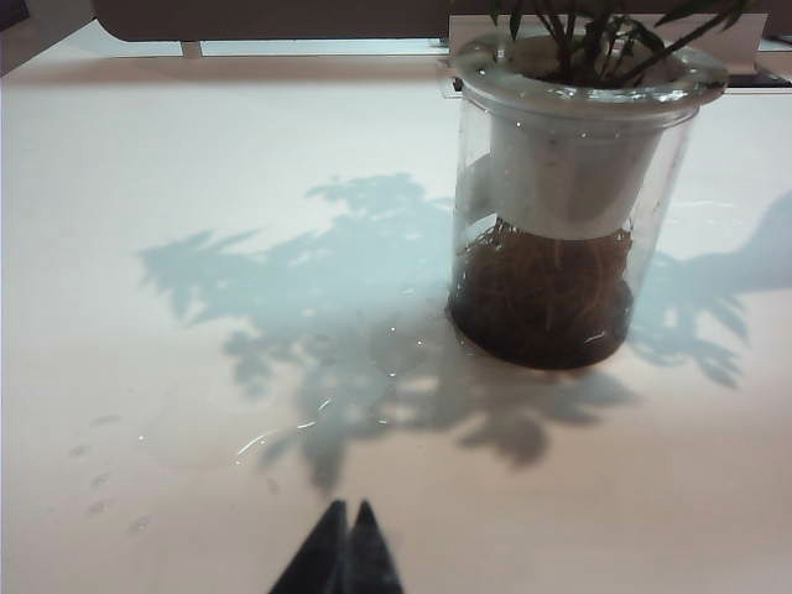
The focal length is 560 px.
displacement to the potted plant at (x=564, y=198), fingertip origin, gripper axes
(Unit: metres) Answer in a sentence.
To touch the potted plant at (x=564, y=198), the robot must shift its gripper 0.07 m to the right, 0.00 m up and 0.16 m forward.
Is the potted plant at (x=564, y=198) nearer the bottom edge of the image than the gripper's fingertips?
No.
